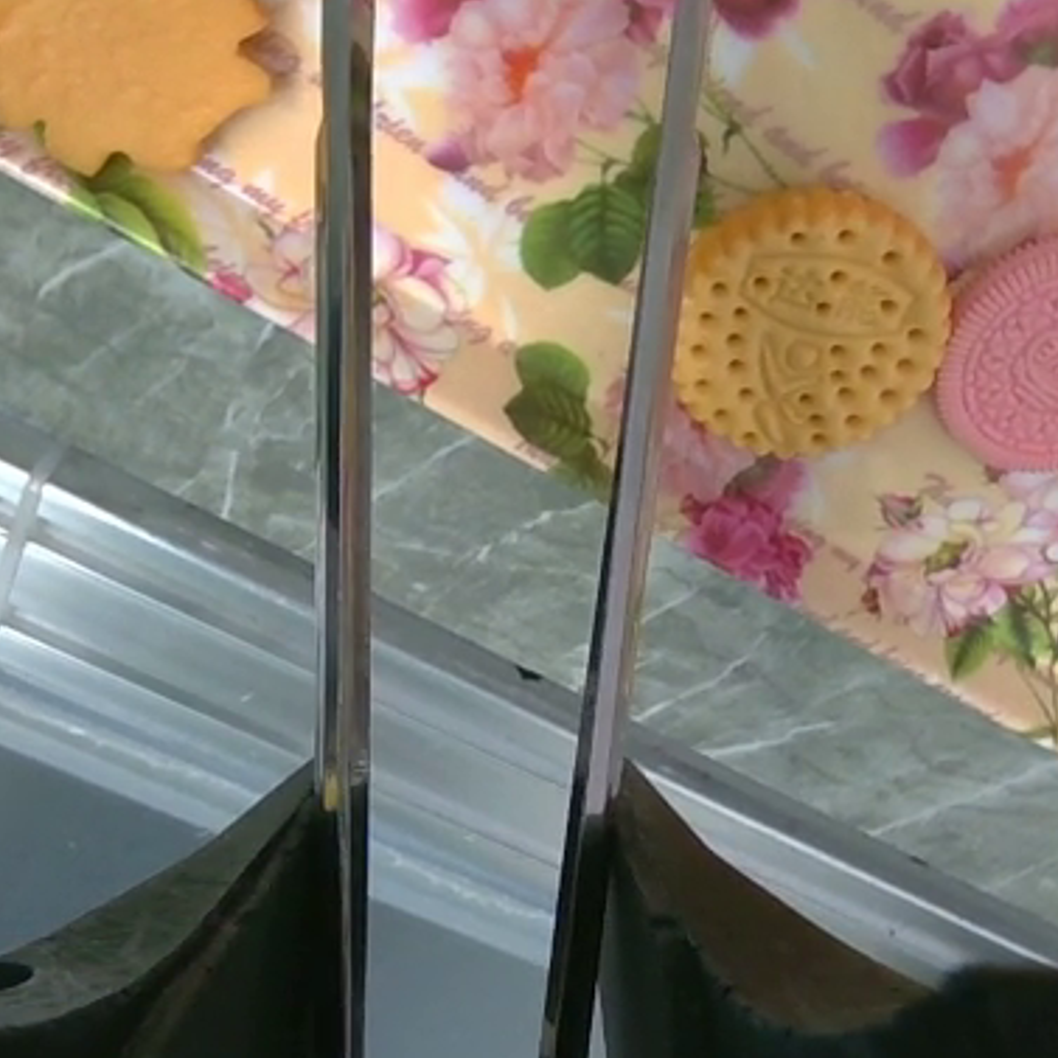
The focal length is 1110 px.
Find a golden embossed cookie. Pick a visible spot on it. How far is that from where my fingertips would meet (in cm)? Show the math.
Where the fingertips would meet: at (469, 779), depth ≈ 14.9 cm
Golden embossed cookie: at (815, 304), depth ≈ 18.3 cm
Forward = object depth − fingertip depth = 18.3 − 14.9 = 3.4 cm
Right of the fingertips ≈ 5.6 cm
Down from the fingertips ≈ -7.5 cm
Total distance = √(forward² + right² + down²) = √(3.4² + 5.6² + (-7.5)²) = 10.0 cm
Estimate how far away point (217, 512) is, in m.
0.241
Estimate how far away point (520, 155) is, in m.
0.183
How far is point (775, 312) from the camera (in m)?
0.185
